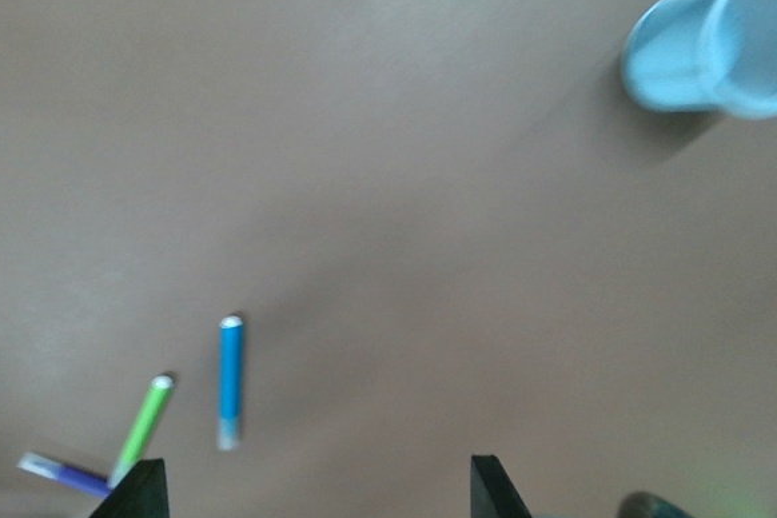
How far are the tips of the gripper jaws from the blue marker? 31.5 centimeters
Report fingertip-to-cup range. 32.7 centimeters
